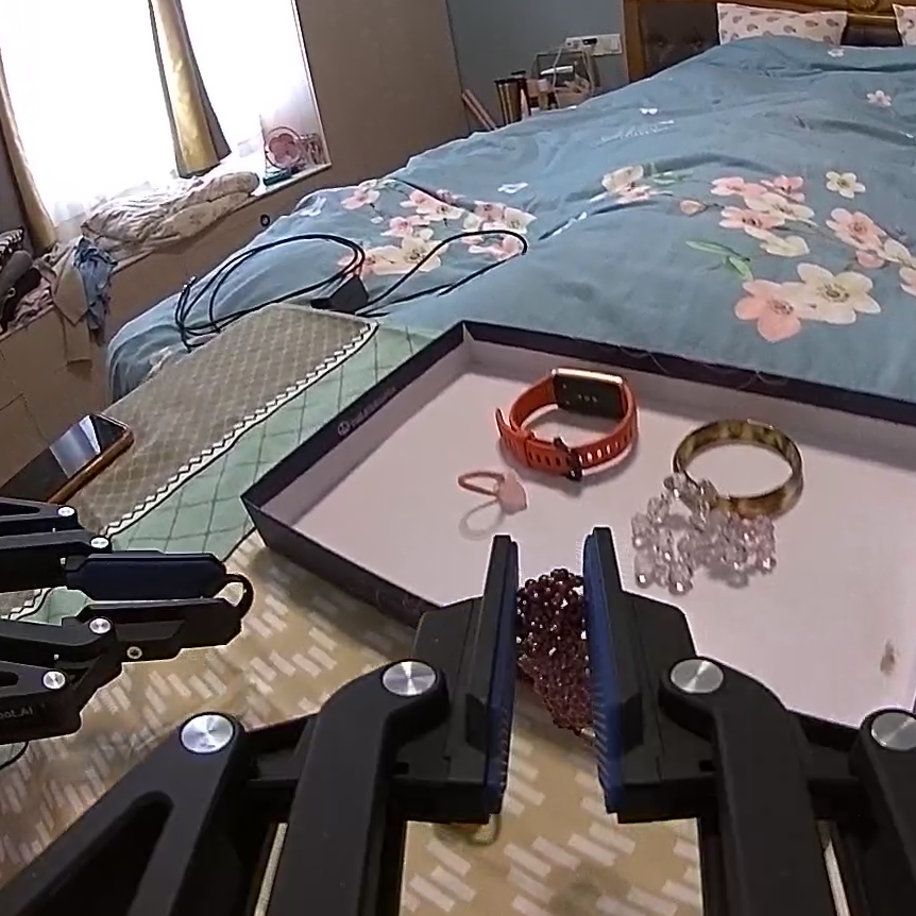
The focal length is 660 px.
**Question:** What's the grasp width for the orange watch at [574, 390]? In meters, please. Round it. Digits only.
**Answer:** 0.07

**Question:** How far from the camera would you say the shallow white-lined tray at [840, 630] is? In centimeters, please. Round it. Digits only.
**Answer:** 22

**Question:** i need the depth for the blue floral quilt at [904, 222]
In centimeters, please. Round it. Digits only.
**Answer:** 74

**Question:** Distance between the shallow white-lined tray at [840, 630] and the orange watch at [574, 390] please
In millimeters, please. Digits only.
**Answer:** 187

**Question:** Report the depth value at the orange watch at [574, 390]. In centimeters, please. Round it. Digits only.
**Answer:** 35

